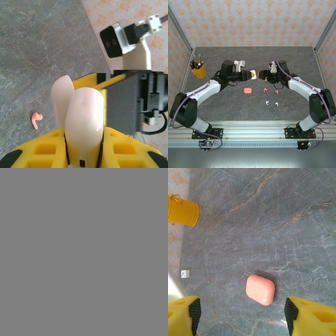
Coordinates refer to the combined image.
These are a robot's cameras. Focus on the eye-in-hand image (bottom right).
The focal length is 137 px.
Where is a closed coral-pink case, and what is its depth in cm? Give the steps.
Position in the image: (260, 289)
Edges: (256, 301), (264, 277)
Size in pixels = √((264 - 256)² + (301 - 277)²) = 25 px
Real size ≈ 4.5 cm
Depth = focal length × real size / size in pixels = 137 × 4.5 / 25 = 24.7 cm
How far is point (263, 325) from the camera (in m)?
0.250
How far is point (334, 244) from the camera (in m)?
0.175
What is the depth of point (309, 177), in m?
0.206
